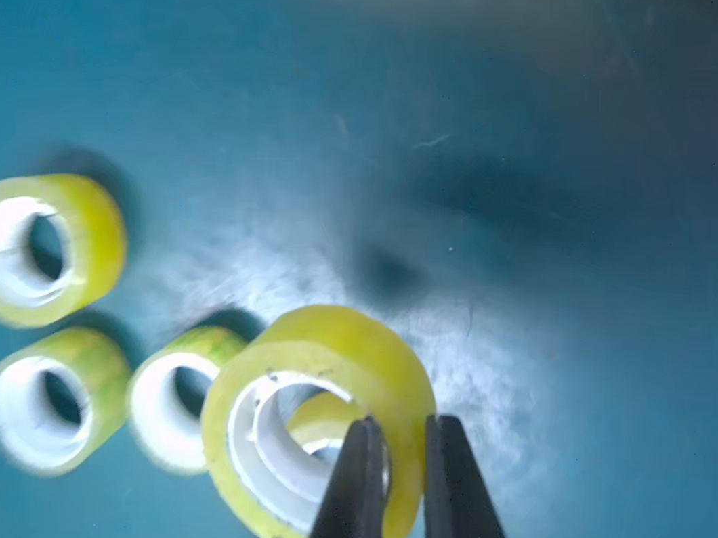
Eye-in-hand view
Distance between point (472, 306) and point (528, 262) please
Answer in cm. 2.3 centimetres
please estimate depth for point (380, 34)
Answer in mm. 141 millimetres
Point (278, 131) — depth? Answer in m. 0.153 metres
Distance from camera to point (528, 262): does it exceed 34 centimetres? no
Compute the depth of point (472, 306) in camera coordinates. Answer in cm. 15.5 centimetres
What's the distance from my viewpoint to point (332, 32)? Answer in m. 0.143 metres
